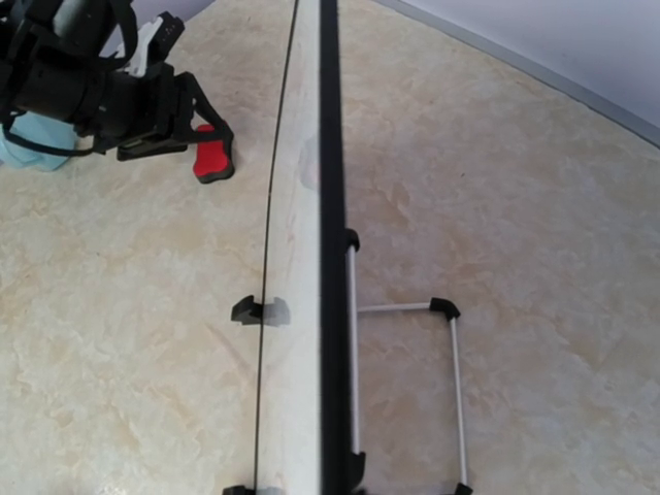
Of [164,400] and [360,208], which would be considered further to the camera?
[360,208]

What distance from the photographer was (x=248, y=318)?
1.419 ft

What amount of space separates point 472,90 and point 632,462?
0.374 m

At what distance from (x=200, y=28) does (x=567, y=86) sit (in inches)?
18.83

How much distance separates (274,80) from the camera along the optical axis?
0.589 meters

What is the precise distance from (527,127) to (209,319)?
0.346m

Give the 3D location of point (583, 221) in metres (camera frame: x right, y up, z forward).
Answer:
(0.219, 0.023, 0.420)

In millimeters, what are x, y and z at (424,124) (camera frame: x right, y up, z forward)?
(98, 122, 509)

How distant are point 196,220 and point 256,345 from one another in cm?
15.3

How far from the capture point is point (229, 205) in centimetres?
51.0

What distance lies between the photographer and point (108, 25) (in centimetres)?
35.3

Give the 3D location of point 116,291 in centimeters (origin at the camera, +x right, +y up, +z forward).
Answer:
(-20.2, -4.2, 48.8)

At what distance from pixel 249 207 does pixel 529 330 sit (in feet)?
0.910

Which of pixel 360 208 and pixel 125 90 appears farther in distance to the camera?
pixel 360 208

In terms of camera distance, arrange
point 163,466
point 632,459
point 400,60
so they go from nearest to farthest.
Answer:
point 632,459, point 163,466, point 400,60

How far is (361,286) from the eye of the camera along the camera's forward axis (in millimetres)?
436

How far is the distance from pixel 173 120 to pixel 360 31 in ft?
0.927

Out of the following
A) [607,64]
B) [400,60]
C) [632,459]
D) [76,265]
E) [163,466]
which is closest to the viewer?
[632,459]

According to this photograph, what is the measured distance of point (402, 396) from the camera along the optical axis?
38.2 cm

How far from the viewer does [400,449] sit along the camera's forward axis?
1.191 ft

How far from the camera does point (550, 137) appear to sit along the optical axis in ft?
1.537

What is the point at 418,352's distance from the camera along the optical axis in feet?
1.301

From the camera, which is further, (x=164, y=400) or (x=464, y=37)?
(x=464, y=37)
